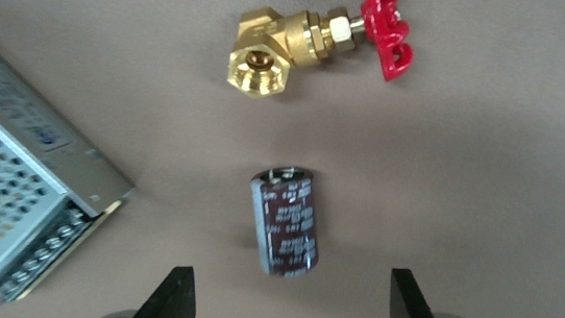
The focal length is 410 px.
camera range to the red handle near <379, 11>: 14.6 cm
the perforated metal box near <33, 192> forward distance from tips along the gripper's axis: 1.6 cm
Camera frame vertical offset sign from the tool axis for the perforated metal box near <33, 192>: Up
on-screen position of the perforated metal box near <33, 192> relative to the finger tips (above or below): Above
